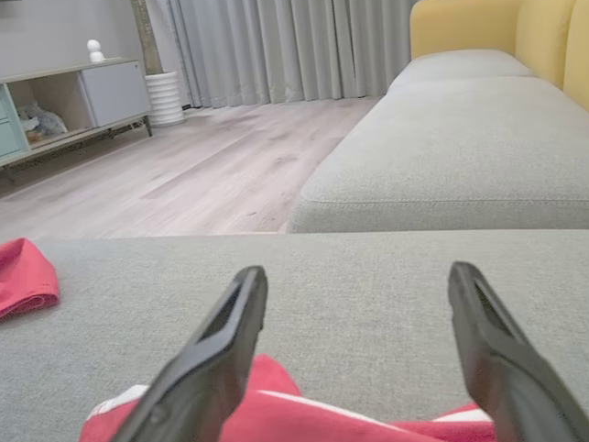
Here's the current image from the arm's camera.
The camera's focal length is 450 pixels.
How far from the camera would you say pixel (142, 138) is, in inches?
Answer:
about 124.9 in
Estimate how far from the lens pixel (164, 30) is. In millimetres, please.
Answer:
about 3965 mm
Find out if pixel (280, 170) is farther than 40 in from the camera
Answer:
yes
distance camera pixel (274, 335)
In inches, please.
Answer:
about 11.8 in
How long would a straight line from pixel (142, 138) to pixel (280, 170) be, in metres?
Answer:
about 1.504 m
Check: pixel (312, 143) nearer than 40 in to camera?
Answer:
no
